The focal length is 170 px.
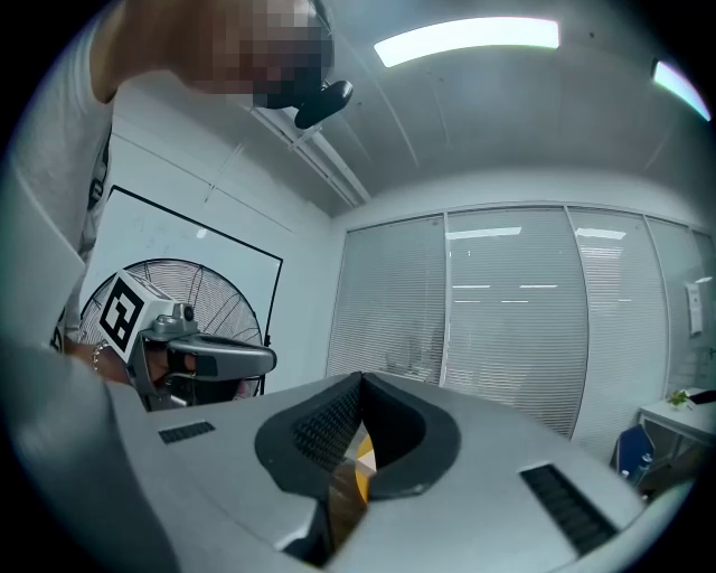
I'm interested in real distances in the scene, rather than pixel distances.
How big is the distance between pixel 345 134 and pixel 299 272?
1.847 metres

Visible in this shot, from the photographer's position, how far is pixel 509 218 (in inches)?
43.65

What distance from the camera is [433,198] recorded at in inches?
59.73

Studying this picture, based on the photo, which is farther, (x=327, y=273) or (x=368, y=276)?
(x=327, y=273)

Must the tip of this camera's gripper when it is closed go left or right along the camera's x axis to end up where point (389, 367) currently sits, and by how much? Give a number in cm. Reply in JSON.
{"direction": "right", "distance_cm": 27.2}

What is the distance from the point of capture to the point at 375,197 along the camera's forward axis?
75.16 inches

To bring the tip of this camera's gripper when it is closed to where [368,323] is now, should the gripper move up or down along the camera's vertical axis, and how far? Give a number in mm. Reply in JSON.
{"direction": "down", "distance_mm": 277}

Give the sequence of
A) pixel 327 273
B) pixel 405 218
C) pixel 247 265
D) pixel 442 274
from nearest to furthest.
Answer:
pixel 247 265
pixel 442 274
pixel 405 218
pixel 327 273

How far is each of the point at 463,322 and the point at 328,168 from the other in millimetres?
1926

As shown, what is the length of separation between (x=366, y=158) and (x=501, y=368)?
261.3 cm

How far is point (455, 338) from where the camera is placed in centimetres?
116.2

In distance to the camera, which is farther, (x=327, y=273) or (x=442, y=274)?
(x=327, y=273)

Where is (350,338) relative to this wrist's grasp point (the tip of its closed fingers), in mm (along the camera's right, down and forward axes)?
(-73, 436, 1518)

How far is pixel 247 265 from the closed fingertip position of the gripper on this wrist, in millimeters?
1289

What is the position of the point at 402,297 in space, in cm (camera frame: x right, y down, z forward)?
(38.3, 7.3, 146.6)

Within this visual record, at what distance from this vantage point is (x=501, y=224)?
1.141 m

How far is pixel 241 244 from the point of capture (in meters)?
1.053

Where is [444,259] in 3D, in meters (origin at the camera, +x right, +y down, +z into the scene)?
(0.736, -0.257, 1.349)

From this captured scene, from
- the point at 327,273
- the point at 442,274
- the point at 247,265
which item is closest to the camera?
the point at 247,265

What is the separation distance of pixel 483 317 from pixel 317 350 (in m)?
1.619

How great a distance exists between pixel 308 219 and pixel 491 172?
2045mm

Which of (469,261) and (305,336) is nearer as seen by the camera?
(469,261)

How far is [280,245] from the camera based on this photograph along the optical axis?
5.031 ft

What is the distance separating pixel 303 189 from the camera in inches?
69.64

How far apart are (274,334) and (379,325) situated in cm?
97.6

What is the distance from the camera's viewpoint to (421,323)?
132.7 cm

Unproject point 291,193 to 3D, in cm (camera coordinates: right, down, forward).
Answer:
(-73.4, -104.5, 162.6)
